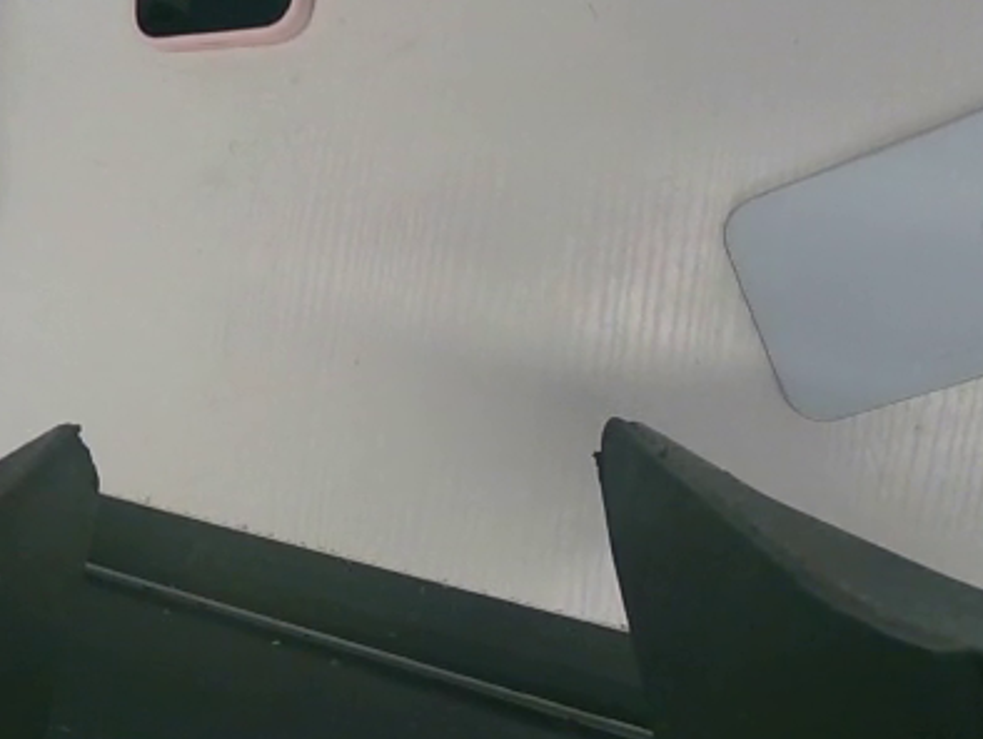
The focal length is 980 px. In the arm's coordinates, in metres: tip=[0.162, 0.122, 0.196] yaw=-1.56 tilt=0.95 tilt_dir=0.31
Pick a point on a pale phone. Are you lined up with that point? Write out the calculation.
Pale phone: pixel (981, 248)
Spot straight below the gripper: (571, 380)
Gap right in the picture ≈ 0.117 m
Gap up in the picture ≈ 0.039 m
Picture right, in the arm's axes = (cos(yaw), sin(yaw)) = (cos(-1.56), sin(-1.56)) = (0.011, -1.000)
Picture up, in the arm's axes = (-sin(yaw), cos(yaw)) = (1.000, 0.011)
Move = gap right × picture right + gap up × picture up = 0.117 × (0.011, -1.000) + 0.039 × (1.000, 0.011) = (0.040, -0.117) m
Goal = tip + move = (0.162, 0.122) + (0.040, -0.117) = (0.202, 0.005) m
Distance to move = √(0.040² + (-0.117)²) = 0.124 m
Lined up (within 0.02 m)? 0.124 ≥ 0.02, so no
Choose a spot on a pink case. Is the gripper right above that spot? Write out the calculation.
Pink case: pixel (298, 13)
Spot straight below the gripper: (571, 380)
Gap right in the picture ≈ -0.096 m
Gap up in the picture ≈ 0.132 m
Picture right, in the arm's axes = (cos(yaw), sin(yaw)) = (cos(-1.56), sin(-1.56)) = (0.011, -1.000)
Picture up, in the arm's axes = (-sin(yaw), cos(yaw)) = (1.000, 0.011)
Move = gap right × picture right + gap up × picture up = -0.096 × (0.011, -1.000) + 0.132 × (1.000, 0.011) = (0.131, 0.097) m
Goal = tip + move = (0.162, 0.122) + (0.131, 0.097) = (0.293, 0.219) m
Distance to move = √(0.131² + 0.097²) = 0.163 m
Lined up (within 0.02 m)? 0.163 ≥ 0.02, so no
